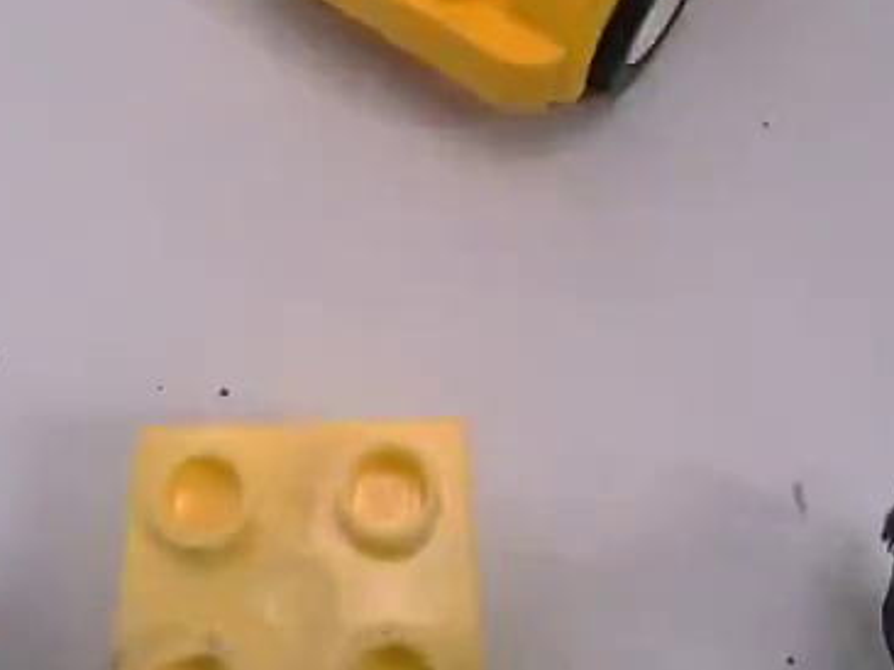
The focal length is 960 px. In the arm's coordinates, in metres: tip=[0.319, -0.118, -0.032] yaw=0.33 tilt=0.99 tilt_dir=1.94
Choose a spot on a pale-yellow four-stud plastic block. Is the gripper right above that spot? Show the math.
Pale-yellow four-stud plastic block: at (296, 590)
Spot straight below the gripper: (426, 575)
Gap right in the picture ≈ -0.011 m
Gap up in the picture ≈ -0.004 m
Picture right, in the arm's axes = (cos(yaw), sin(yaw)) = (cos(0.33), sin(0.33)) = (0.946, 0.324)
Picture up, in the arm's axes = (-sin(yaw), cos(yaw)) = (-0.324, 0.946)
Move = gap right × picture right + gap up × picture up = -0.011 × (0.946, 0.324) + (-0.004) × (-0.324, 0.946) = (-0.009, -0.007) m
New position = tip + move = (0.319, -0.118) + (-0.009, -0.007) = (0.310, -0.125) m
Distance to move = √((-0.009)² + (-0.007)²) = 0.011 m
Lined up (within 0.02 m)? 0.011 < 0.02, so yes
